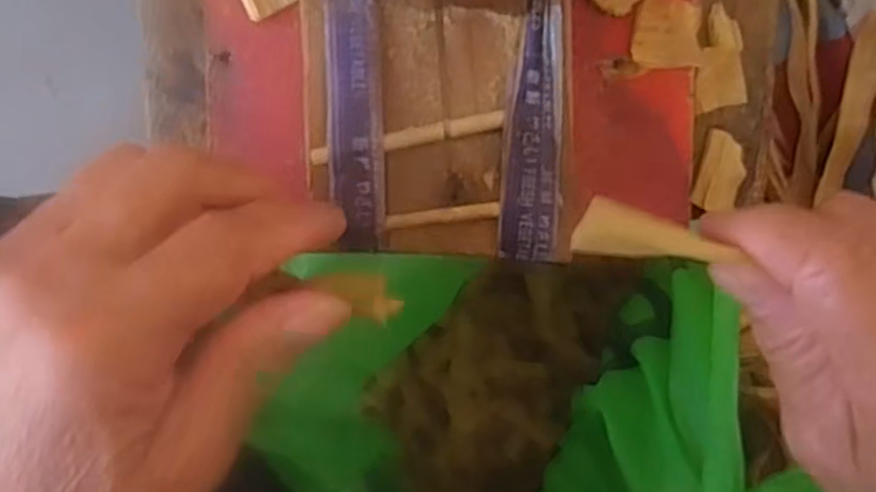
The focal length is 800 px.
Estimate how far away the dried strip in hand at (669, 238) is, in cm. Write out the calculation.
Edges: (569, 243), (748, 258)
Real size ≈ 4.7 cm
Size in the image = √((748 − 569)² + (258 − 243)²) = 180 px
Depth = focal length × real size ÷ size in the image = 800 × 4.7 ÷ 180 = 20.9 cm
